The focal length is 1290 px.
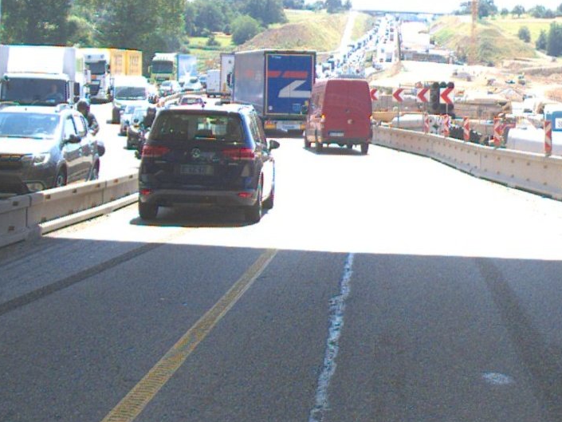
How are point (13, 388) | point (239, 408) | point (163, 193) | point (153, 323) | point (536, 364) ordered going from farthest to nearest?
point (163, 193)
point (153, 323)
point (536, 364)
point (13, 388)
point (239, 408)

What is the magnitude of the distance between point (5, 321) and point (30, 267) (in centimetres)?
330

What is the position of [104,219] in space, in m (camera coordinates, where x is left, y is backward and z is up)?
(2.44, -18.43, -0.10)

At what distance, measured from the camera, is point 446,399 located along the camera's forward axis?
718 cm

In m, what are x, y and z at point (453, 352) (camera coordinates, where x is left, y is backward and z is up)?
(-1.15, -8.66, -0.91)

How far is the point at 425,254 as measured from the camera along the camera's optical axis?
49.6 feet

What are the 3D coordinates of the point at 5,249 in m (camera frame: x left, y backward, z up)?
(3.06, -15.02, -0.39)

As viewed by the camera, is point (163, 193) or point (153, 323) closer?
point (153, 323)

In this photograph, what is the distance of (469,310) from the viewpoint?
10511mm

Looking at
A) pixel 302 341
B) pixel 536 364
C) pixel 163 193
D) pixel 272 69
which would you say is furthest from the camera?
pixel 272 69

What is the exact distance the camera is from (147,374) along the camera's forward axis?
783 cm

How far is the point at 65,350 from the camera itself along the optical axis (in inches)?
345

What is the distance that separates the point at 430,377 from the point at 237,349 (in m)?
1.51

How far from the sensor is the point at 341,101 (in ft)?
153

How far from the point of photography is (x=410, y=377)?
783 centimetres

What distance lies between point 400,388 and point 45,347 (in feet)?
8.65

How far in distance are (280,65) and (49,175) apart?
43220 mm

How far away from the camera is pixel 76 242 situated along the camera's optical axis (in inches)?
626

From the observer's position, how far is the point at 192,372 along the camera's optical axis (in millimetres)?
8033

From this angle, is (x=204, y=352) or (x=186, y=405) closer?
(x=186, y=405)

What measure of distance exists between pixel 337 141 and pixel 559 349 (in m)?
38.1

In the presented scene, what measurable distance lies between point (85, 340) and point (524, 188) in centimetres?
2035
